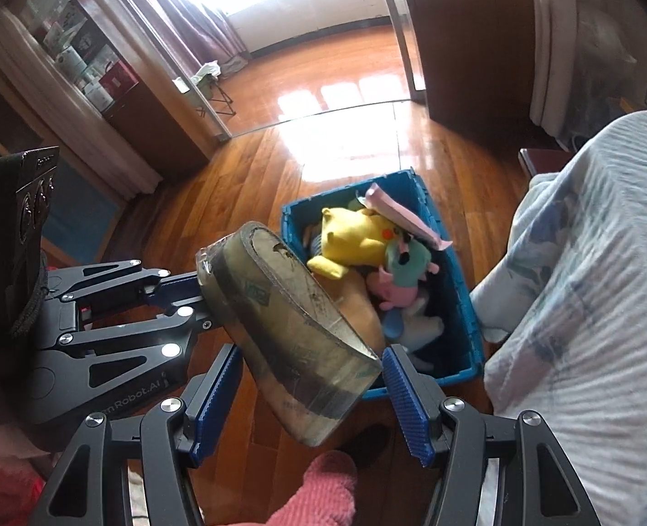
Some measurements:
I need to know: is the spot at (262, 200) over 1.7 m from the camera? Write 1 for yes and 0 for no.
0
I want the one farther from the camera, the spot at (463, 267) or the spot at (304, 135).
spot at (304, 135)
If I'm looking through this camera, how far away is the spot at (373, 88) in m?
1.59
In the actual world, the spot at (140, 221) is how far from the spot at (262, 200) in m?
1.14
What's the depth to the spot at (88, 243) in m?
1.63
